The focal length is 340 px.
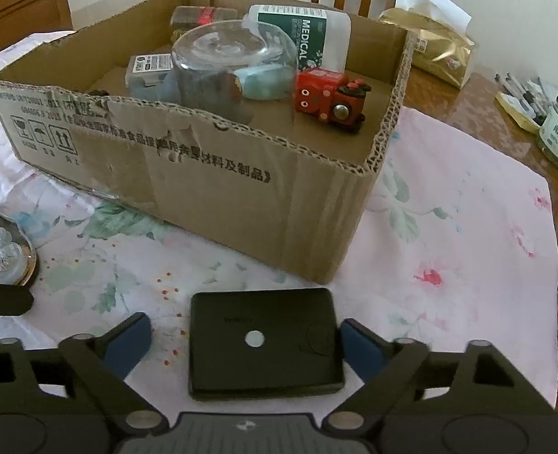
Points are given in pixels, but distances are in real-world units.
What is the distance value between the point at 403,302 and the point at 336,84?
143mm

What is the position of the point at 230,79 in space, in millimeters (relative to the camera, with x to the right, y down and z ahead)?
(-16, -52, 112)

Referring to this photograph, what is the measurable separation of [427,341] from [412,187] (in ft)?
0.370

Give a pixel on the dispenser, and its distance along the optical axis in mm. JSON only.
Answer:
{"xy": [7, 254], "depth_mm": 148}

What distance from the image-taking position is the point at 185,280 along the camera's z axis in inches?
6.59

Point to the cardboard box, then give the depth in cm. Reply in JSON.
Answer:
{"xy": [257, 174], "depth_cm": 12.8}

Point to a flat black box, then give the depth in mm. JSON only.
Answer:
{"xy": [264, 342], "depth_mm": 132}

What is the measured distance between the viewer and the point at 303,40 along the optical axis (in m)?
0.247

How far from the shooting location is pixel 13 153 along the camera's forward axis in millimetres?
219

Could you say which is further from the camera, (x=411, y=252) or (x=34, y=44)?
(x=34, y=44)

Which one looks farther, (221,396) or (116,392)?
(221,396)

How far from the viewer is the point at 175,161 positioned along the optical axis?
0.142m

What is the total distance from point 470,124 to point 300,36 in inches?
7.91

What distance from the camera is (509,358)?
0.502 ft

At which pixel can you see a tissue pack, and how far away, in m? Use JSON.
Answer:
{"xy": [441, 45], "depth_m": 0.344}

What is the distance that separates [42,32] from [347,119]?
23.47 inches

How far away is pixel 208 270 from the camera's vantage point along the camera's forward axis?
172 millimetres

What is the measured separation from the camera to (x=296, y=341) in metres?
0.133

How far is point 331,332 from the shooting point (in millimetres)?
136

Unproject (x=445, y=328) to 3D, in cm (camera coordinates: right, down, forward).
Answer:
(9.0, 5.3, 16.3)

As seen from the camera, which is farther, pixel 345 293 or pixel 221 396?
pixel 345 293
